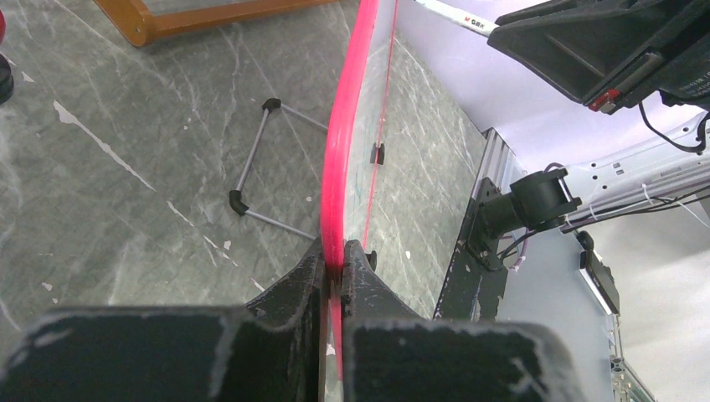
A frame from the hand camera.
- Which one's nearer, the point at 197,118 or the point at 401,198?
- The point at 197,118.
- Please verify whether the lens is less than 100 millimeters from the point at 80,293. Write 1 for yes and 0 for no.
- 0
- does the camera sit more than 810 millimeters from the point at 239,17
Write 1 for yes and 0 for no.
- 0
